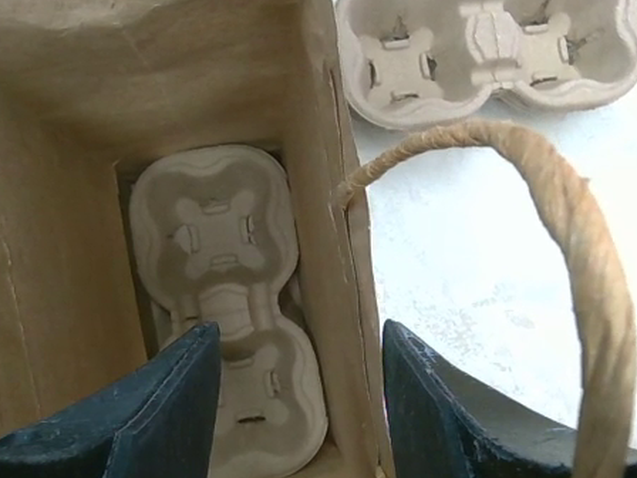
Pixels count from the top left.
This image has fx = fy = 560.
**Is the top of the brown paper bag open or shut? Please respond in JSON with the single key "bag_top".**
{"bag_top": "open"}

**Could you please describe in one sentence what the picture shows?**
A view from above shows a moulded pulp cup carrier at the bottom of a brown paper bag with a twisted paper handle, with another carrier on the white surface beside it and two dark gripper fingers at the lower edge.

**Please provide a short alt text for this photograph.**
Pulp cup carrier inside a paper bag

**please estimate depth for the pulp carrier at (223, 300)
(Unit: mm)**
372

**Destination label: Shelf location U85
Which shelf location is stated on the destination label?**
U85

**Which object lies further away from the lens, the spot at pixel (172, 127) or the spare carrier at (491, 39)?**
spare carrier at (491, 39)

